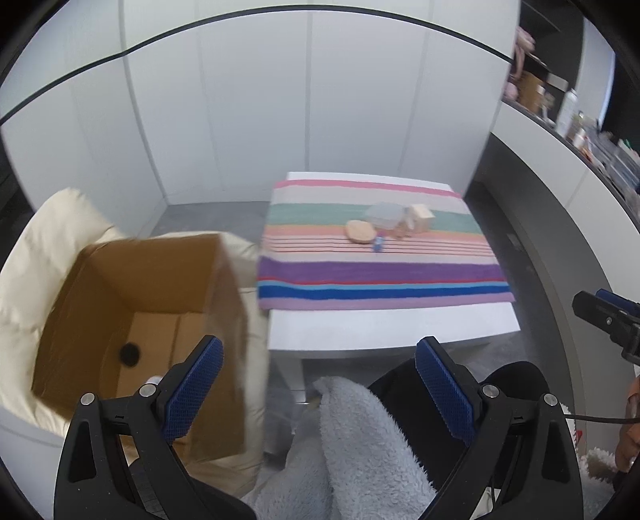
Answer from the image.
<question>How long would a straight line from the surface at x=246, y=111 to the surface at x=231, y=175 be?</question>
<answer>About 0.383 m.</answer>
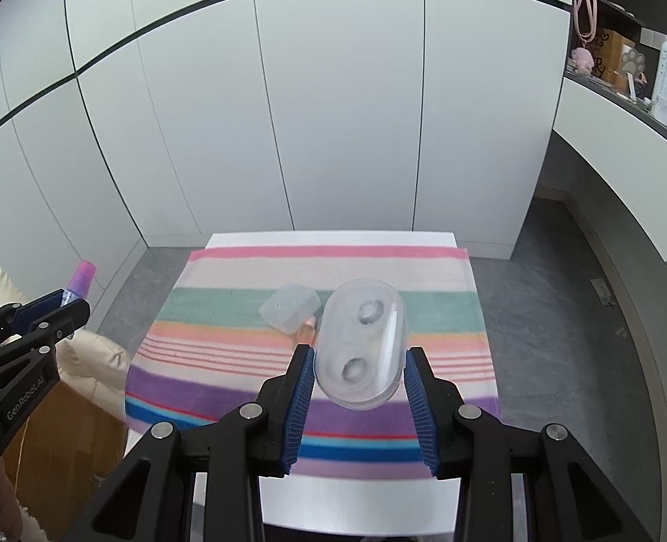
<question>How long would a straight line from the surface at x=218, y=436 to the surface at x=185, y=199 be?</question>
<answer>About 1.306 m.</answer>
